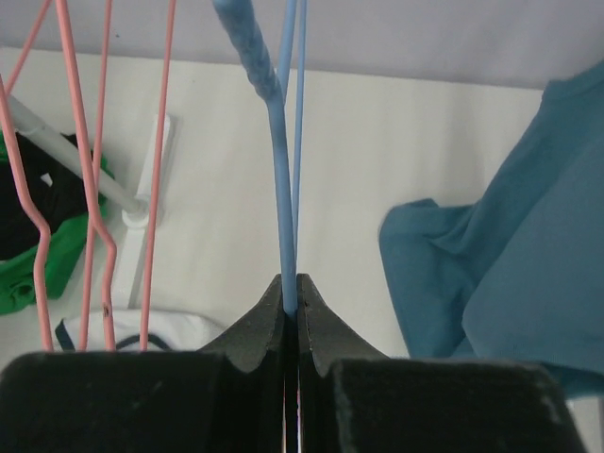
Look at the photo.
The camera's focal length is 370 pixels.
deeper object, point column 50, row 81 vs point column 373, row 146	Point column 50, row 81.
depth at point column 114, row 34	68.1 centimeters.
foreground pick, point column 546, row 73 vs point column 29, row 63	Point column 546, row 73.
